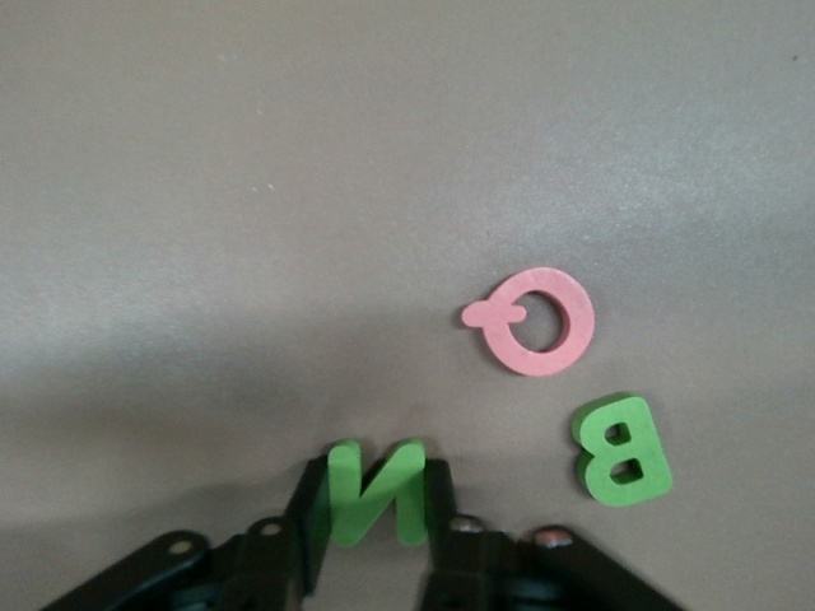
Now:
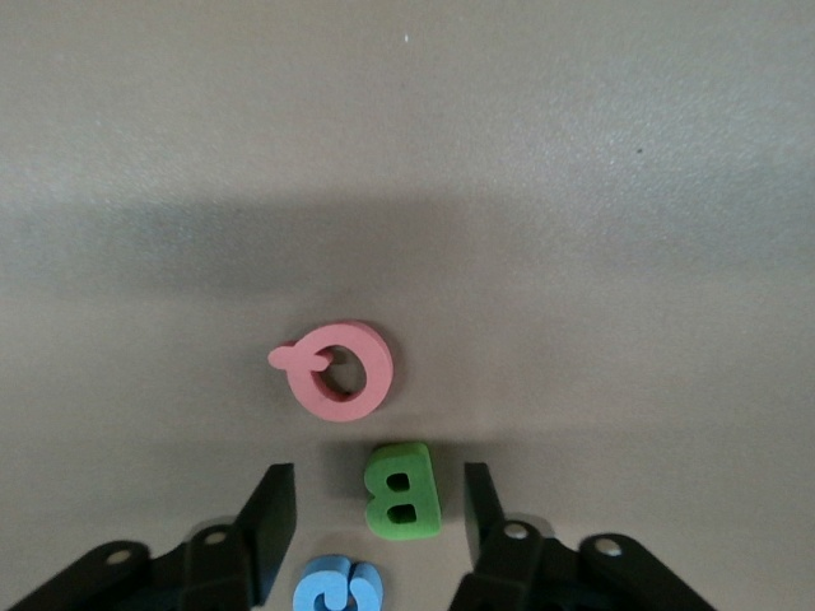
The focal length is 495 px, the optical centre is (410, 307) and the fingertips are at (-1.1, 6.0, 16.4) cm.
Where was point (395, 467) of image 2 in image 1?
[612, 416]
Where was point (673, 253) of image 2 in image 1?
out of view
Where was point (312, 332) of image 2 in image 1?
[507, 281]
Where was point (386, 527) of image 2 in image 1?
[611, 491]
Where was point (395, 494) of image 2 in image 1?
[616, 449]
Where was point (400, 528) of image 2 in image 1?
[628, 489]
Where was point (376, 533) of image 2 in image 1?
[600, 500]
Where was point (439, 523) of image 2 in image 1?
[669, 477]
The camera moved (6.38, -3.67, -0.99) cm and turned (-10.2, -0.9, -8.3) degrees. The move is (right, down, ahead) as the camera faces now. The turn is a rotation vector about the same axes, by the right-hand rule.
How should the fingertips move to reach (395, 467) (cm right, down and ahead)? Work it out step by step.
Match in image 1: (612, 416)
Lens distortion: small
With the camera's turn undone = (612, 416) rotated by (10.2, 0.9, 8.3) degrees = (604, 355)
Parallax in x = 604 - 395 = 209 px
Pixels from centre = 604 - 410 = 194 px
Depth = (focal length * move right - pixels from centre * move ahead) / parallax = (495 * 6.38 - 194 * (-0.99)) / 209 = (3158.1 - (-192.06)) / 209 = 3350.16 / 209 = 16.0 cm
Right of the camera = (x - centre x) * depth / focal length = (395 - 410) * 16.0 / 495 = -0.5 cm
Down from the camera = (y - centre y) * depth / focal length = (467 - 307) * 16.0 / 495 = 5.2 cm
Offset = (right, down, depth) - fingertips = (-0.5, 5.2, 16.0) - (-1.1, 6.0, 16.4) = (0.6, -0.8, -0.4) cm
Between the fingers? yes
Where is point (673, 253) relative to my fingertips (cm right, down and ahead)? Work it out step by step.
Match in image 1: out of view, so can't triangulate
Depth: about 14.7 cm
Right of the camera = (x - centre x) * depth / focal length = (673 - 410) * 14.7 / 495 = 7.8 cm
Down from the camera = (y - centre y) * depth / focal length = (253 - 307) * 14.7 / 495 = -1.6 cm
Offset = (right, down, depth) - fingertips = (7.8, -1.6, 14.7) - (-1.1, 6.0, 16.4) = (8.9, -7.6, -1.7) cm
Between the fingers? no
